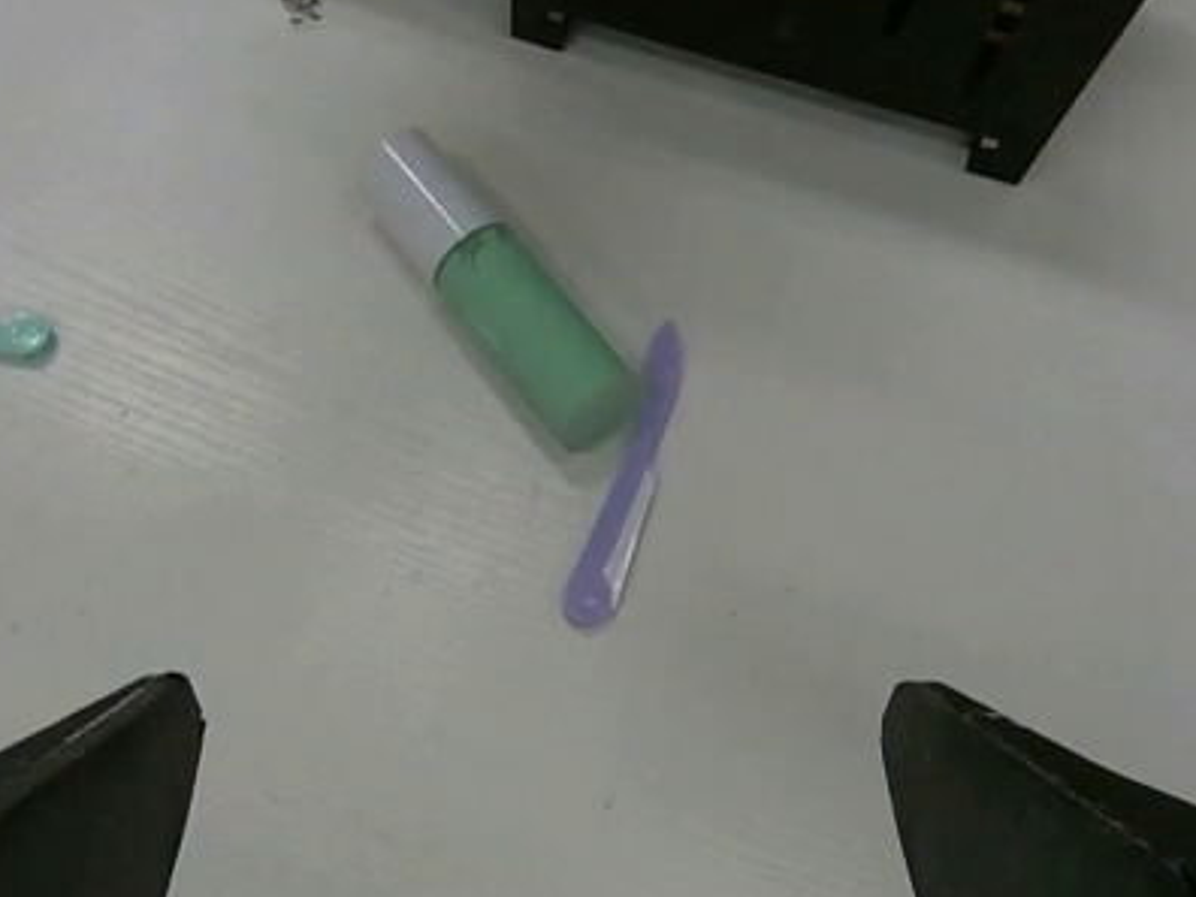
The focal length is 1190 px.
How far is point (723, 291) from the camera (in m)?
0.395
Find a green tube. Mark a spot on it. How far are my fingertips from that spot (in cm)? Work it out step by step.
Where the fingertips would meet: pixel (533, 705), depth ≈ 14.9 cm
Green tube: pixel (527, 324), depth ≈ 35.7 cm
Ahead = object depth − fingertip depth = 35.7 − 14.9 = 20.8 cm
Right of the fingertips ≈ -0.2 cm
Down from the fingertips ≈ -8.5 cm
Distance = √(ahead² + right² + down²) = √(20.8² + (-0.2)² + (-8.5)²) = 22.5 cm
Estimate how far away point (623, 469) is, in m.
0.371
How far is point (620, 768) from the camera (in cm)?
34.3
